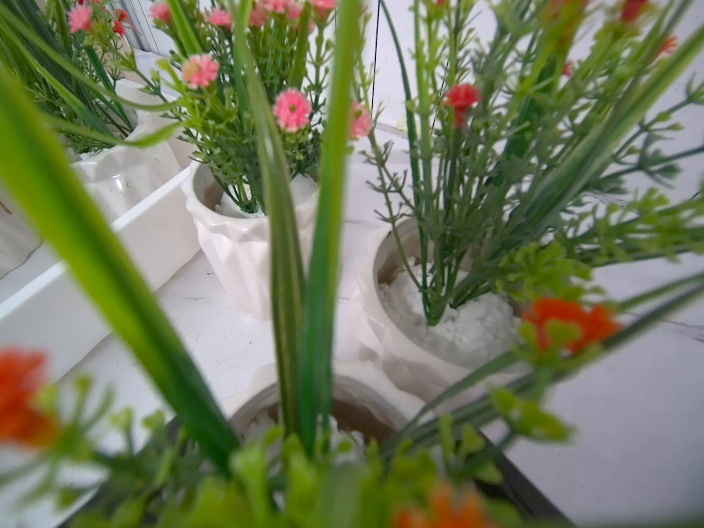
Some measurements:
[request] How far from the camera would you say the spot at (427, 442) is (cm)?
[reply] 6.9 cm
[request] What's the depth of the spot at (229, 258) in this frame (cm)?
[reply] 15.2 cm
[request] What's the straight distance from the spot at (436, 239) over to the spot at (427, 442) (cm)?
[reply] 5.8 cm
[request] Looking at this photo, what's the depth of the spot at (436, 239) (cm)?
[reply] 10.4 cm
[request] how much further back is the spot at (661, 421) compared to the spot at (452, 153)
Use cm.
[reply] 7.9 cm
